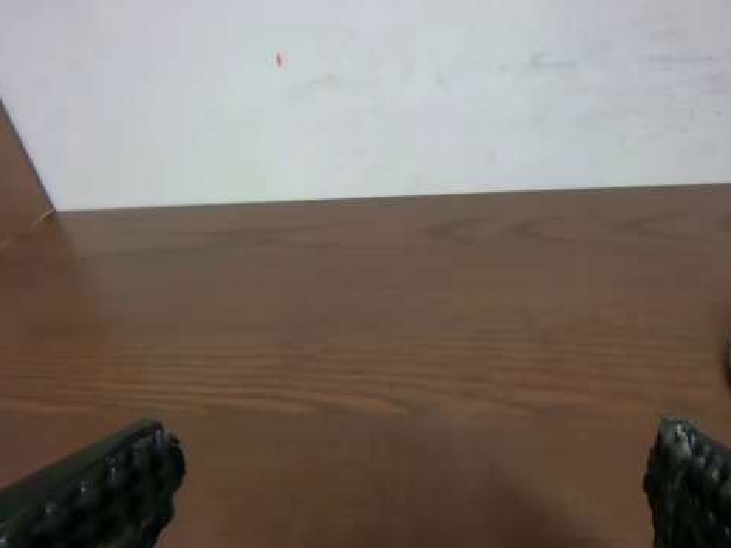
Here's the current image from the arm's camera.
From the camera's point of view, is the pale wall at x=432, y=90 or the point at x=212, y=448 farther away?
The pale wall at x=432, y=90
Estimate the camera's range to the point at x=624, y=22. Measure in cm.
~47.9 centimeters
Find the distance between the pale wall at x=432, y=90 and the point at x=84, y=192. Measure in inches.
~18.2 inches
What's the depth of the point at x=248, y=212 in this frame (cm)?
~62.6 centimeters
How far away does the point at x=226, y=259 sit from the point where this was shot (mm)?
~528 millimeters
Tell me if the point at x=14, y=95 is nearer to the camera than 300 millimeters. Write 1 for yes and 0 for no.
0
